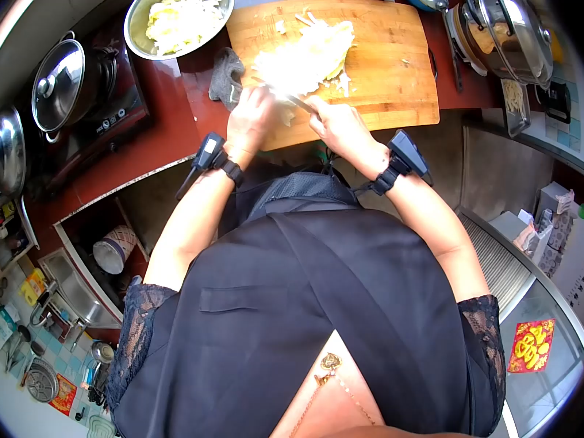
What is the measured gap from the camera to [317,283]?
0.619 feet

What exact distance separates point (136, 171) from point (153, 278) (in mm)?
492

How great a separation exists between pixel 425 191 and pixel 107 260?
156.8cm

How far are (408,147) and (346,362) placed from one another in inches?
10.89

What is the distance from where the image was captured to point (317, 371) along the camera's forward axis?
0.135m

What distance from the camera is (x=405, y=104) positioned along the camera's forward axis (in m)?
0.470

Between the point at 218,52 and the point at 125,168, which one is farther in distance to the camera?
the point at 125,168

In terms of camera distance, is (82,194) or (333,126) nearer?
(333,126)

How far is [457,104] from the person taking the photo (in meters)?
0.500

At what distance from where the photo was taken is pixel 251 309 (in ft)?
0.565

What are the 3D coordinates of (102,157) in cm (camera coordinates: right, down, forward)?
(-62.4, -20.4, 52.6)

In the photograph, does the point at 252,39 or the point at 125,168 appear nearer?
the point at 252,39

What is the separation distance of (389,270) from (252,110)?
1.088 ft

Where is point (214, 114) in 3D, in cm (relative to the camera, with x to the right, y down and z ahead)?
(-17.1, -23.6, 44.6)

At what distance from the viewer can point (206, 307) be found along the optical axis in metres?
0.171

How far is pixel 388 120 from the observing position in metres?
0.485

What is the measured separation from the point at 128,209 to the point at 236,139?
53.77 inches

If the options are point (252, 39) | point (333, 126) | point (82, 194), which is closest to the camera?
point (333, 126)

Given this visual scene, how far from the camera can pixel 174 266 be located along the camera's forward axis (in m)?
0.265

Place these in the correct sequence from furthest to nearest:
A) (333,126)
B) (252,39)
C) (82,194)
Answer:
(82,194) > (252,39) > (333,126)

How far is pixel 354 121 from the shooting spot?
32.4cm

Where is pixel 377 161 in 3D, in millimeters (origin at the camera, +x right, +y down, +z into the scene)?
(129, -86, 311)

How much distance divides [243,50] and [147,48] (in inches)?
9.15
